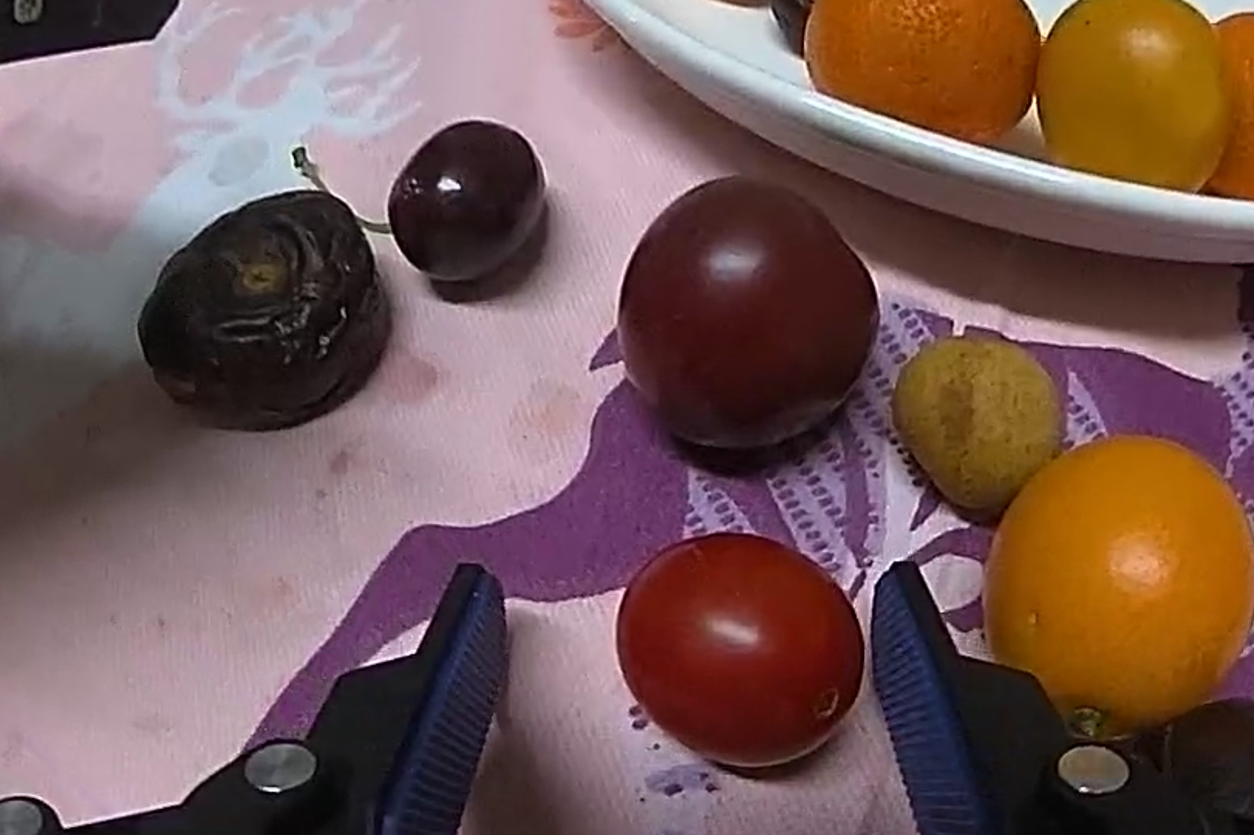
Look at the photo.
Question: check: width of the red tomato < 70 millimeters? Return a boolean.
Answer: True

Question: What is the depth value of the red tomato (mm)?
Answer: 105

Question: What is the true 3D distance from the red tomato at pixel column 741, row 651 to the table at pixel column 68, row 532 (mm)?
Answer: 120

